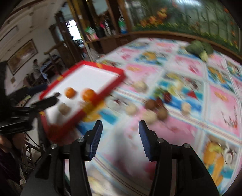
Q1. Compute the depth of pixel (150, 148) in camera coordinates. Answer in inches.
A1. Around 2.7 in.

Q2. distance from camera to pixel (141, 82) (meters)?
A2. It's roughly 0.206 m from the lens.

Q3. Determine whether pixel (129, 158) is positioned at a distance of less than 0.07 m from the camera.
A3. Nope

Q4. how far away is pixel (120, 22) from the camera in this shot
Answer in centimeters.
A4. It's 108.6 cm away.

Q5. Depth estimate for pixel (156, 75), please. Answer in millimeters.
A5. Roughly 246 mm from the viewpoint.

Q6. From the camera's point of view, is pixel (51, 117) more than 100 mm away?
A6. Yep

